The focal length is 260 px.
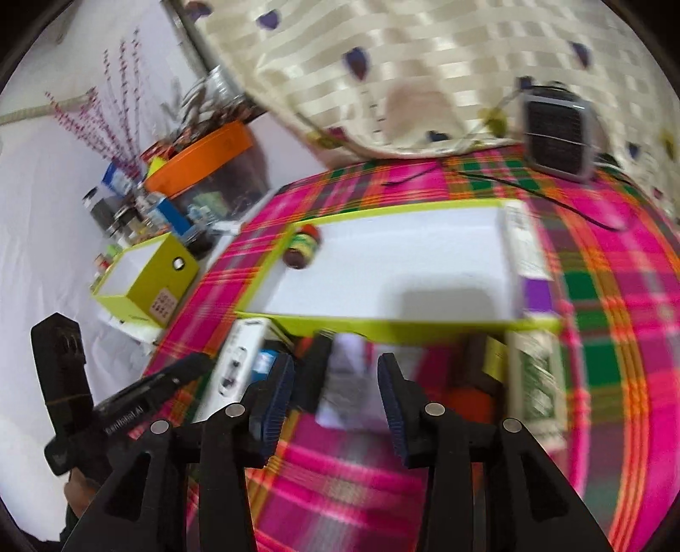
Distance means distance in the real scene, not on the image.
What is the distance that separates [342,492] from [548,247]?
0.900 ft

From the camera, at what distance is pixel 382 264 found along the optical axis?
0.861ft

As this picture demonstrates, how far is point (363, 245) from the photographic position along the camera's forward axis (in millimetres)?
296

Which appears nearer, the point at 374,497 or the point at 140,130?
the point at 374,497

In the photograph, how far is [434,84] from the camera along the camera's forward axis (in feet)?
0.99

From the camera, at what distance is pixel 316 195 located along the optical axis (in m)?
0.48

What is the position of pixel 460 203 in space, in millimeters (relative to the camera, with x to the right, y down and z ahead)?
(126, -91, 237)

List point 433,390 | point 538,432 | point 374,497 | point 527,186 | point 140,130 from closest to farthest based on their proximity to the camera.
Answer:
point 538,432 < point 374,497 < point 433,390 < point 527,186 < point 140,130

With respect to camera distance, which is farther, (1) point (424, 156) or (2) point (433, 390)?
(1) point (424, 156)

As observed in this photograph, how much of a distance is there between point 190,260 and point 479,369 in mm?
470

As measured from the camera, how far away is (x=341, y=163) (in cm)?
52.6

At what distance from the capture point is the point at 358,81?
1.079 ft

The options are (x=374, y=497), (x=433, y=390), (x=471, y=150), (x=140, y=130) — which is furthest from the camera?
(x=140, y=130)

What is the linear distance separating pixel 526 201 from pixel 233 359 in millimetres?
362

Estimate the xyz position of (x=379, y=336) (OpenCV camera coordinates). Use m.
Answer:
(0.030, 0.033, 0.190)

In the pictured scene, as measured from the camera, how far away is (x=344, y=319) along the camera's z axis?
19.0cm

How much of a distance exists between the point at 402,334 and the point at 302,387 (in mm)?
82

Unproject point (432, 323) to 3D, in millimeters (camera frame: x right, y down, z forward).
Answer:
(60, 20, 160)

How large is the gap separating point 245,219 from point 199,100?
1.014 feet

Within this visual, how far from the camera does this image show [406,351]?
186 mm

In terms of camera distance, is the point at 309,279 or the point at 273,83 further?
the point at 273,83

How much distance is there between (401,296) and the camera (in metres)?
0.23

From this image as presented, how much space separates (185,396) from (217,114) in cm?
54.0
